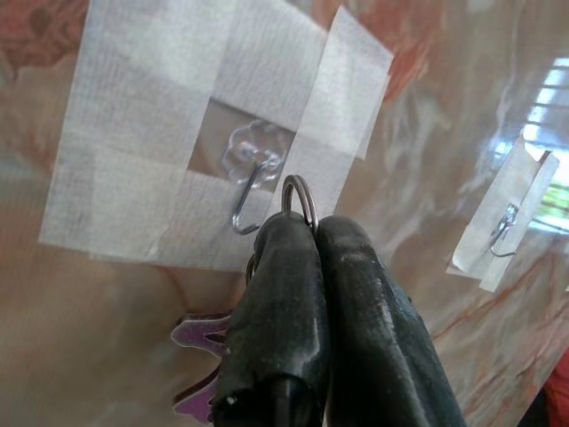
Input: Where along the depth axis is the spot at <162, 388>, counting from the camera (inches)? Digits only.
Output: 4.9
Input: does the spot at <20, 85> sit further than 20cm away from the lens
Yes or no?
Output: No.
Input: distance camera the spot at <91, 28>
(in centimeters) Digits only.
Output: 7.8
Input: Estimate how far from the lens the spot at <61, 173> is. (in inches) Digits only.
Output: 3.3
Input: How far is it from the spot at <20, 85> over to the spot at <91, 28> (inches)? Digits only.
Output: 0.7
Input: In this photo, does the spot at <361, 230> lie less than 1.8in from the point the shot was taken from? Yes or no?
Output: No.
